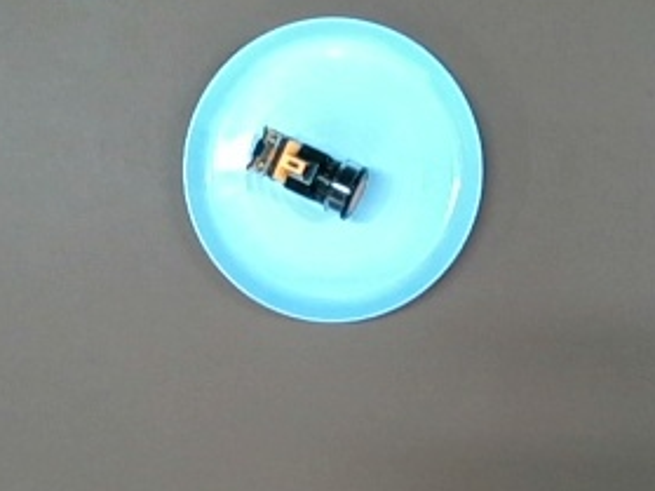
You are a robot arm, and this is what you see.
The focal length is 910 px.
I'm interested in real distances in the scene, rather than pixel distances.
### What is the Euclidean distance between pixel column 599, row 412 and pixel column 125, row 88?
Best guess: 371 mm.

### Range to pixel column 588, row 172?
Pixel column 588, row 172 sits about 582 mm away.

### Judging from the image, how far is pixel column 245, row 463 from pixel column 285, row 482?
My estimate is 29 mm.

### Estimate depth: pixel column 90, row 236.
Around 600 mm.

